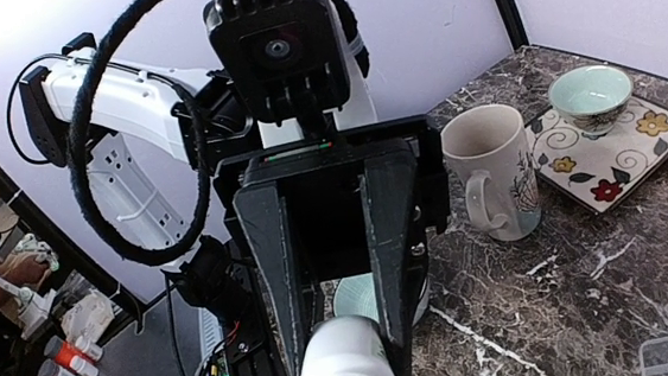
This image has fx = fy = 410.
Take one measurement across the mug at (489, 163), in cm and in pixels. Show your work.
Actual span ~ 15.5 cm
Endpoints: (476, 108), (507, 240)
Apparent span = sqrt((507 - 476)**2 + (240 - 108)**2) = 136 px
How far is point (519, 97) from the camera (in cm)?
64.8
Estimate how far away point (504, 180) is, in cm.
38.6
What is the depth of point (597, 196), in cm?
41.3
